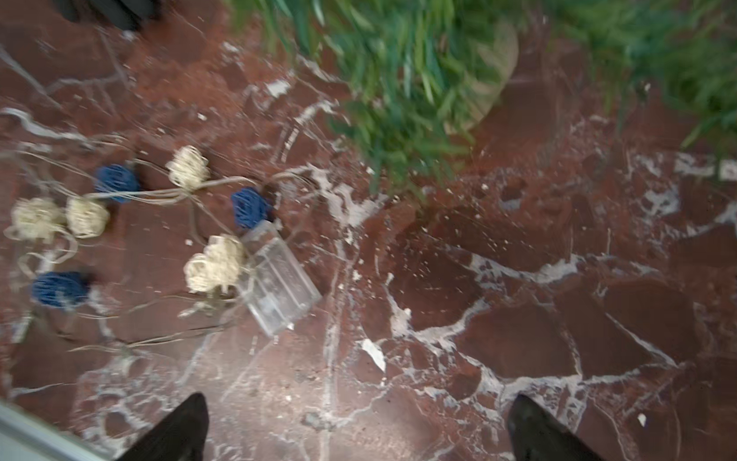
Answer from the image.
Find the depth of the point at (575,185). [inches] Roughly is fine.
The depth is 10 in.
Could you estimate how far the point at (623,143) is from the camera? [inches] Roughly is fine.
It's 10 in away.
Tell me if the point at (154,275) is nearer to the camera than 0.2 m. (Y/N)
N
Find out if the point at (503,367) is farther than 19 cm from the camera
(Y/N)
Y
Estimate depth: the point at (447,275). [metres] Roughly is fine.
Roughly 0.25 m from the viewpoint.
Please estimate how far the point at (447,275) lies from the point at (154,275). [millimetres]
Roughly 262 mm in a straight line.
